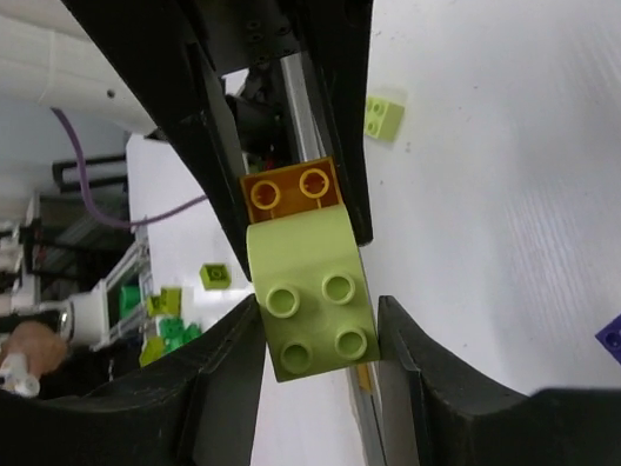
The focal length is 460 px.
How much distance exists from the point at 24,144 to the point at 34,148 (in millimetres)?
52

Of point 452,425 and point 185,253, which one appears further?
point 185,253

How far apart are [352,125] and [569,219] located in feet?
0.665

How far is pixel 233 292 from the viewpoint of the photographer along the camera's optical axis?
0.624 meters

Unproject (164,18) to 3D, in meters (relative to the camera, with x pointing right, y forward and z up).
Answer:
(-0.034, 0.110, 0.050)

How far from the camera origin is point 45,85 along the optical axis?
359mm

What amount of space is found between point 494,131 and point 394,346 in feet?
0.881

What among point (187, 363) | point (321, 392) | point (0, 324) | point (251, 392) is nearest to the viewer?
point (187, 363)

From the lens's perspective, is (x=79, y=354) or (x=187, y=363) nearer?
(x=187, y=363)

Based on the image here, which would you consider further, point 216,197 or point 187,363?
point 216,197

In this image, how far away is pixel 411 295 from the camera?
37.5 cm

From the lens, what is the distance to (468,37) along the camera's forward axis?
343 mm

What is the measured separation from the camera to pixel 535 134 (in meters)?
0.296

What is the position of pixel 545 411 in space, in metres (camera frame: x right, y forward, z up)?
(0.017, 0.031, -0.013)

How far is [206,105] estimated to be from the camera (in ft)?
0.424

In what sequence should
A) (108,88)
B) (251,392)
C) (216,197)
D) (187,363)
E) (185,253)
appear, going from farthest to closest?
1. (185,253)
2. (108,88)
3. (216,197)
4. (251,392)
5. (187,363)

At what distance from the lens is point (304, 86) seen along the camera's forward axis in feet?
1.676

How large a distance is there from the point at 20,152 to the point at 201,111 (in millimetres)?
2875

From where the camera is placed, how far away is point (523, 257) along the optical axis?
29.8 cm

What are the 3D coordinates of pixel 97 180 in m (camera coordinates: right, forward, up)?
(-0.667, 1.491, 0.163)

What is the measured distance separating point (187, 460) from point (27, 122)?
2.897 metres

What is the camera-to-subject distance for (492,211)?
31.9cm
